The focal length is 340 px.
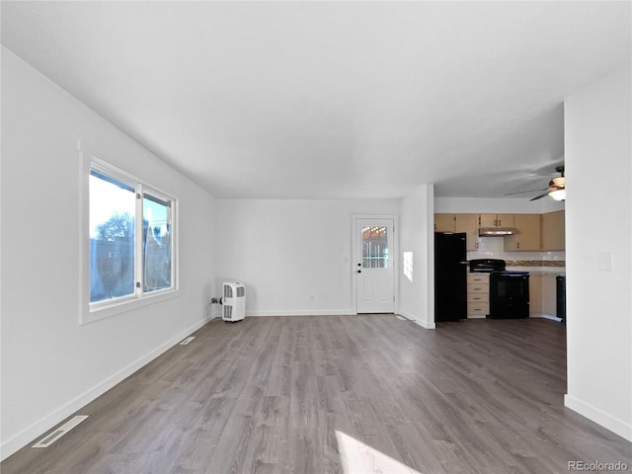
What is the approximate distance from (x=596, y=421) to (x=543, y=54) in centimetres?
251

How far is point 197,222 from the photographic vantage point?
582 cm

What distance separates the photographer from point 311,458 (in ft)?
6.47

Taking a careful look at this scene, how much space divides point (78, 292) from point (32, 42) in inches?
67.0

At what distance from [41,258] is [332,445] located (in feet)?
7.42

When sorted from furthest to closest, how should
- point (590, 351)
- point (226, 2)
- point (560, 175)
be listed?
1. point (560, 175)
2. point (590, 351)
3. point (226, 2)

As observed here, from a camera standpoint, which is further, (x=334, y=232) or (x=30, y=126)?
(x=334, y=232)

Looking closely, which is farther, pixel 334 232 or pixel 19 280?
pixel 334 232

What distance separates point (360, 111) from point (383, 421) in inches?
95.1

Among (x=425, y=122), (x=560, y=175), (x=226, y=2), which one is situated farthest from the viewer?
(x=560, y=175)

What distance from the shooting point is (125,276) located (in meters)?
3.52

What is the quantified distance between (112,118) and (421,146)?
308 cm

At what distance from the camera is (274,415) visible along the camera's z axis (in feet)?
8.26

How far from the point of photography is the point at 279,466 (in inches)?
74.6

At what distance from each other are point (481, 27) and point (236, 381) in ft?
10.9

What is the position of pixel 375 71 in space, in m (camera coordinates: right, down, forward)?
(0.39, -1.09, 2.20)

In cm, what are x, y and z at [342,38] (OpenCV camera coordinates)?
(15, -111, 187)

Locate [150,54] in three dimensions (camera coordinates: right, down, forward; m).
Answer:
(-0.99, -1.09, 2.01)

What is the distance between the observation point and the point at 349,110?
109 inches

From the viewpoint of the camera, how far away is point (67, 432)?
7.39 feet

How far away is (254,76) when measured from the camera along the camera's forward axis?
226cm

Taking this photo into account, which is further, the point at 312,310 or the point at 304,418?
the point at 312,310

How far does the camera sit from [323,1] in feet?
5.27
